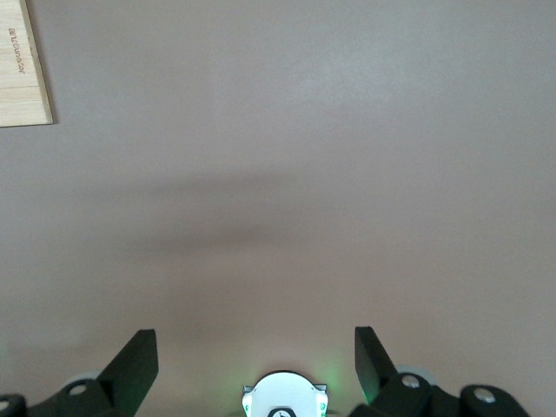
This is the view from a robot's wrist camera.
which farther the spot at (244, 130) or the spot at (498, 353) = spot at (498, 353)
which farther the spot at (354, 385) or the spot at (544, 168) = spot at (354, 385)
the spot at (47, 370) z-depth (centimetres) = 76.2
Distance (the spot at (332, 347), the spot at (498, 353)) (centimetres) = 35.3
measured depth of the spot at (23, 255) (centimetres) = 68.5
